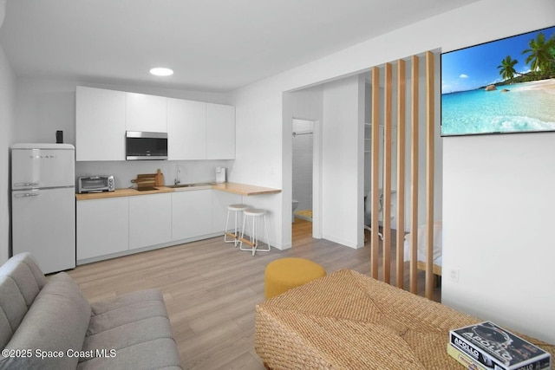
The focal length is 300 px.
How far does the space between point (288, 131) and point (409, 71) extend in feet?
6.98

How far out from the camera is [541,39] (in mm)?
1938

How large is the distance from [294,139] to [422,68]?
10.4 ft

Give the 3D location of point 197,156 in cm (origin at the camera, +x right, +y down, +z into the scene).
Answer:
(-136, -48, 503)

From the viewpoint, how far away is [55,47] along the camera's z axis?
3.04 meters

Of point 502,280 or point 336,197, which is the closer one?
point 502,280

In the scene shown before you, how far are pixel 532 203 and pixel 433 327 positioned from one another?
3.79ft

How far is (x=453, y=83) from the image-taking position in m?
2.37

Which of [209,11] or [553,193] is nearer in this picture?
[553,193]

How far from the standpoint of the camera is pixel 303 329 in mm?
1661

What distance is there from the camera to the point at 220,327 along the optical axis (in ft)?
8.07

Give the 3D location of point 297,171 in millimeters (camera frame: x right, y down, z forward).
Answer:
(475, -324, 6922)

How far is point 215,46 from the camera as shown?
312cm

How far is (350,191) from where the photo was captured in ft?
15.1

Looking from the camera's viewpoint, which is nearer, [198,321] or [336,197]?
[198,321]

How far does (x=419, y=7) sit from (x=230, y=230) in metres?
4.19

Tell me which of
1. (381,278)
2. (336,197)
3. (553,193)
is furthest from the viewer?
(336,197)

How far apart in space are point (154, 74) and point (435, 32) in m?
3.41

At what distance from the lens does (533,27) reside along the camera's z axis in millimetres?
2018

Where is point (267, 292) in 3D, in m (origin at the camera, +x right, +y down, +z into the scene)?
(-0.09, 0.94, 2.60)

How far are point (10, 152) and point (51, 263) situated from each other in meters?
1.39

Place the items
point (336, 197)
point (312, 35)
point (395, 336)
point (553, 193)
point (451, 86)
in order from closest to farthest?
point (395, 336), point (553, 193), point (451, 86), point (312, 35), point (336, 197)

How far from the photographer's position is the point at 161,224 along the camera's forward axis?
14.7 feet
